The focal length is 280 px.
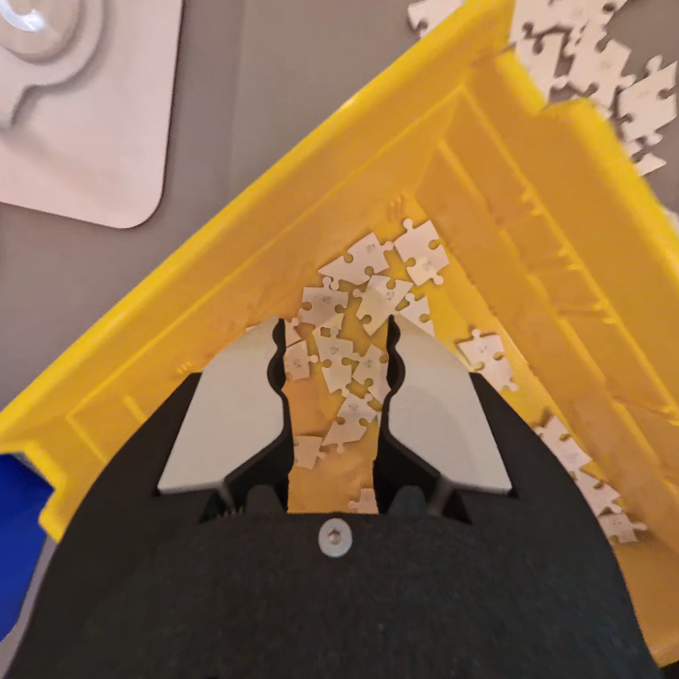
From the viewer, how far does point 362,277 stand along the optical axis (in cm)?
17.5

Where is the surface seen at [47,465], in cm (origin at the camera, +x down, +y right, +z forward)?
(4.9, -11.3, 11.0)

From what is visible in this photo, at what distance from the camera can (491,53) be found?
0.258ft

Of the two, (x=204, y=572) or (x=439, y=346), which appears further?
(x=439, y=346)

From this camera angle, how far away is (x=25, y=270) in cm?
19.9

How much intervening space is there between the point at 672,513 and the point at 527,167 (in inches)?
7.39

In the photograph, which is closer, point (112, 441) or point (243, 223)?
point (243, 223)

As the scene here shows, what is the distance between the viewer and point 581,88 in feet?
0.50

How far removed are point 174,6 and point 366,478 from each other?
0.31 meters

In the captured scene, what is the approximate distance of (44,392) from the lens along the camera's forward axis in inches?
3.75

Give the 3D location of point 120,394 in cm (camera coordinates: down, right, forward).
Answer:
(2.7, -11.0, 14.2)

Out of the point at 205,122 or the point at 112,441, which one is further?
the point at 205,122

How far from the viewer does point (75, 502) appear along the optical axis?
0.361 feet

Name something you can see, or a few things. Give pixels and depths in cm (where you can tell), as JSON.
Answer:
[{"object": "yellow bin", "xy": [367, 154], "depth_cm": 9.5}, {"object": "clear plastic tray", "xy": [81, 110]}]

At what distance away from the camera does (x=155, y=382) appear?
0.16 m

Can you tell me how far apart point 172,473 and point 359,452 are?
0.15 m

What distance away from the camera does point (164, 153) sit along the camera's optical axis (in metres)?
0.17

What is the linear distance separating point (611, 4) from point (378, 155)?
0.560 feet
